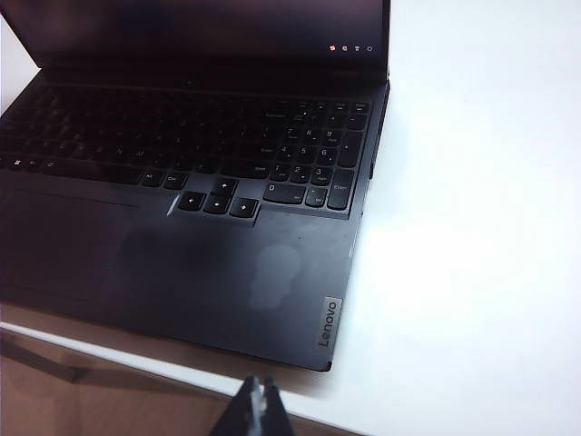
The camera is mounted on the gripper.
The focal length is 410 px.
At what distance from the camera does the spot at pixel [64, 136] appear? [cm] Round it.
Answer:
37 cm.
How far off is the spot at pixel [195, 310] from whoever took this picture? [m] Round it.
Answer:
0.25 m.
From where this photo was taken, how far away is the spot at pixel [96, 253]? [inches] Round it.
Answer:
11 in.
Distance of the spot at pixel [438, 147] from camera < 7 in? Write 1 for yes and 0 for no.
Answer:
0
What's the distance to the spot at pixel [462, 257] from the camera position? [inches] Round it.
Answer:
10 in.
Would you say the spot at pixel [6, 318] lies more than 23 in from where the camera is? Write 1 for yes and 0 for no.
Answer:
0
